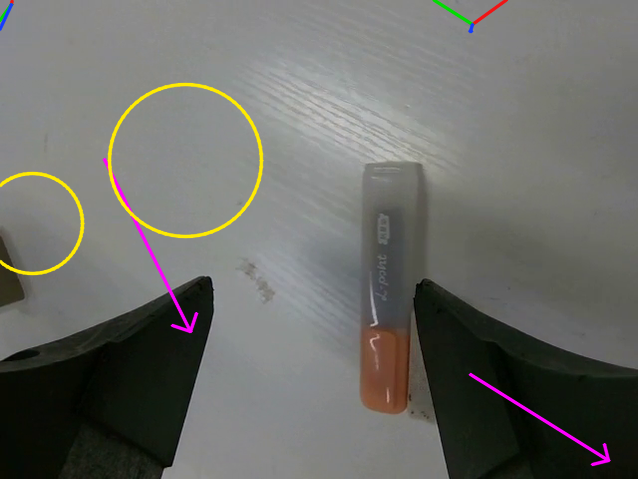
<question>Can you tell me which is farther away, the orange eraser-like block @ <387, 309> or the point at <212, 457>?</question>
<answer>The point at <212, 457></answer>
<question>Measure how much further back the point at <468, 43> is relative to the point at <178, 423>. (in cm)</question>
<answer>3 cm</answer>
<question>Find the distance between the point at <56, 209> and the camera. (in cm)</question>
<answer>26 cm</answer>
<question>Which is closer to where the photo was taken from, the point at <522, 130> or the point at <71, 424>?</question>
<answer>The point at <71, 424></answer>
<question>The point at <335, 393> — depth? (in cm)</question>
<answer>21 cm</answer>
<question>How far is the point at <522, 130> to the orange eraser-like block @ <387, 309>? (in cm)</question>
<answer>9 cm</answer>
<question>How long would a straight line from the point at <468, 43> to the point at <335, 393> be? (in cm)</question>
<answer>18 cm</answer>
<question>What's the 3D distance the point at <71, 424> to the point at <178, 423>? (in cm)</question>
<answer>5 cm</answer>
